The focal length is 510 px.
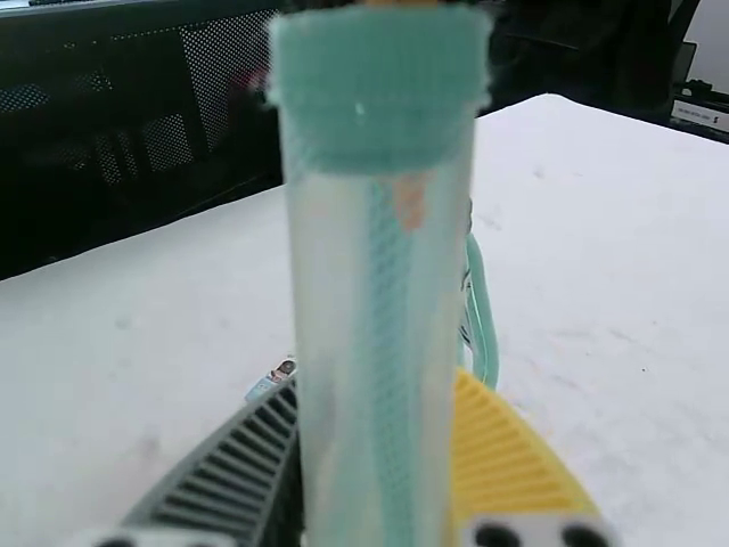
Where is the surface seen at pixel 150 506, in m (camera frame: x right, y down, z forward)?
(-0.048, 0.053, 0.117)

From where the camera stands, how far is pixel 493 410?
6.01 inches

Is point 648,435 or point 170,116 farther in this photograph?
point 170,116

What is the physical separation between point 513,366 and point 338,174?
265 mm

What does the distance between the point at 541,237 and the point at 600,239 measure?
4.8 cm

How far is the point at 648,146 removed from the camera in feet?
1.882

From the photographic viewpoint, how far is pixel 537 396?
0.313 m

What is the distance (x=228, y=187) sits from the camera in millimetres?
698

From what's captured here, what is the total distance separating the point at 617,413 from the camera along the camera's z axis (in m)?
0.299

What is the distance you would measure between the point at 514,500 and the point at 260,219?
1.371 ft

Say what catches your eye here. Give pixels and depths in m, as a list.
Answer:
- pouch (376, 285): 0.110 m

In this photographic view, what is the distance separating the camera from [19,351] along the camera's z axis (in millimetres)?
374

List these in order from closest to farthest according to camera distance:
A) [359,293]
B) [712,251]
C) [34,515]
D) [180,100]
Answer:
[359,293] → [34,515] → [712,251] → [180,100]

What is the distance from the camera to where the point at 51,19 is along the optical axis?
0.441 meters

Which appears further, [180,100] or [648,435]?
[180,100]

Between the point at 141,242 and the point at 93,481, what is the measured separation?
24.9 cm

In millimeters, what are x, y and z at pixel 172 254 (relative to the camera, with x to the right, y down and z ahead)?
(-173, -16, 462)

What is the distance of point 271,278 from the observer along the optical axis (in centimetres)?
42.6
